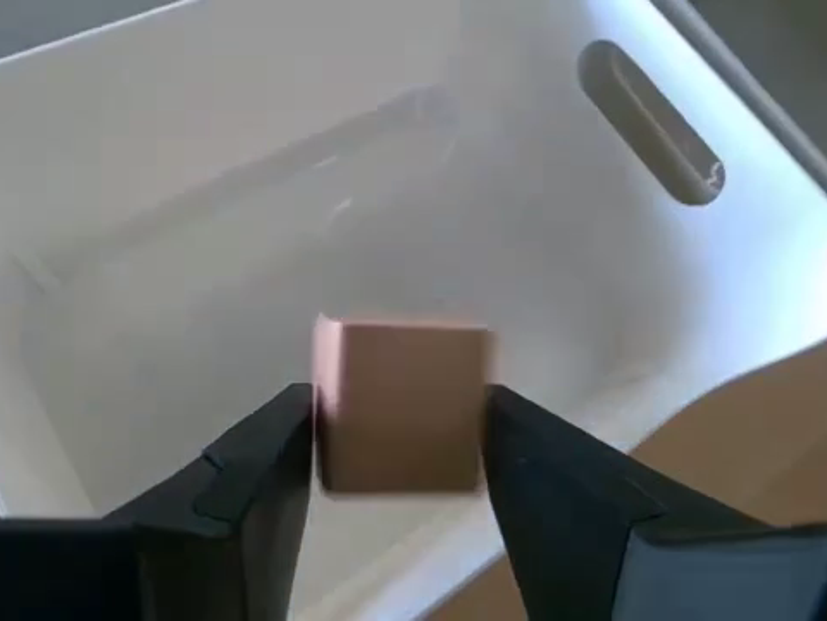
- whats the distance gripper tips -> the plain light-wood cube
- 19 mm.
